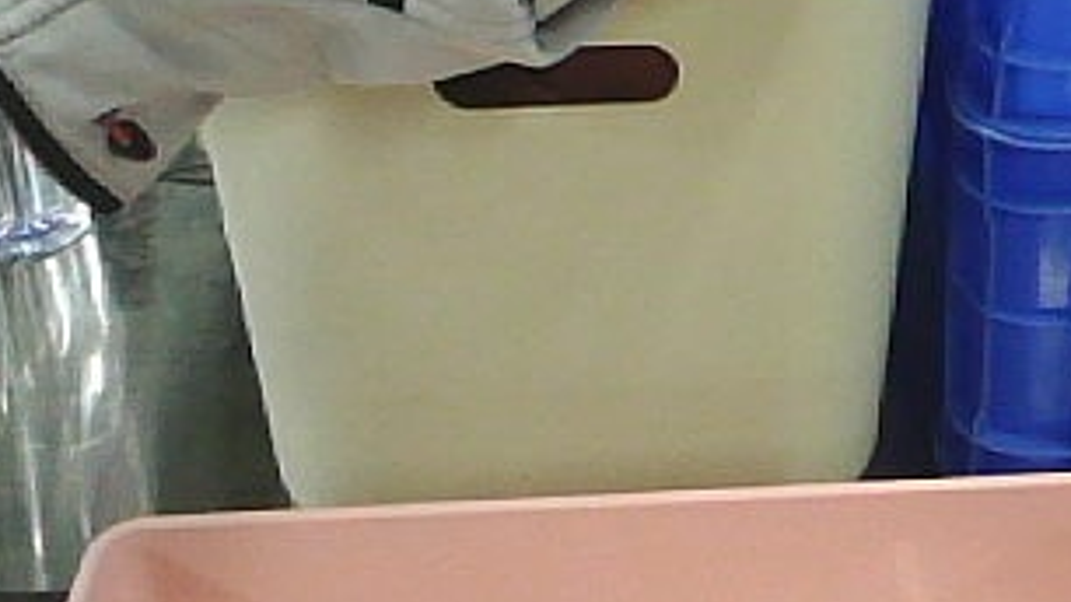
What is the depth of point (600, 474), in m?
0.62
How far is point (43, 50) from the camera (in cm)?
44.0
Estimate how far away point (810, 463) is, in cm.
62.7
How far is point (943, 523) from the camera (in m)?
0.52
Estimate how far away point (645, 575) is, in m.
0.52
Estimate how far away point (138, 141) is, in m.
0.47
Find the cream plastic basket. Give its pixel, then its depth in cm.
(708, 281), 58.6 cm
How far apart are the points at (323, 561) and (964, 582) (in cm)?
19.2
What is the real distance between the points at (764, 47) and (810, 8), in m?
0.02
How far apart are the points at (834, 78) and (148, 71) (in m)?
0.21
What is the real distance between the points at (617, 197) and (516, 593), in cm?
13.0
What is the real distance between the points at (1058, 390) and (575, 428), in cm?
17.6
